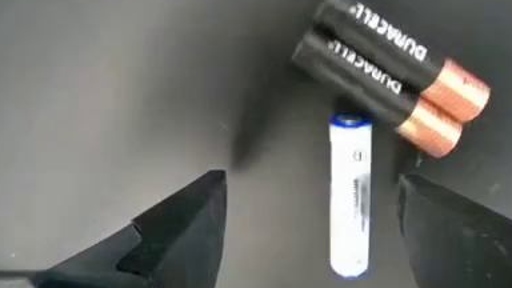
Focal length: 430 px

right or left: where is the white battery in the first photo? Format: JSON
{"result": "right"}
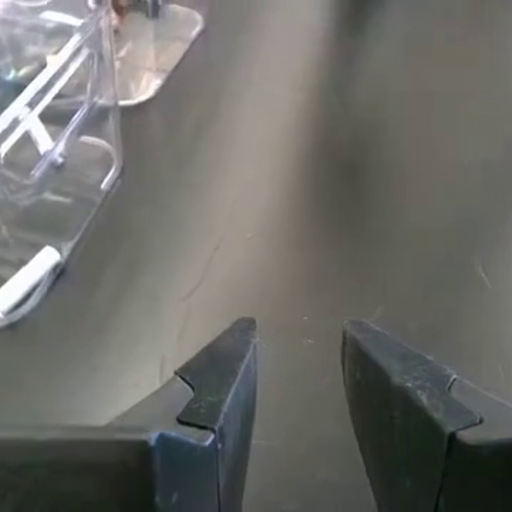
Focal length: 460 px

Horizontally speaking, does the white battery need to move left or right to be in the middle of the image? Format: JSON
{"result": "right"}
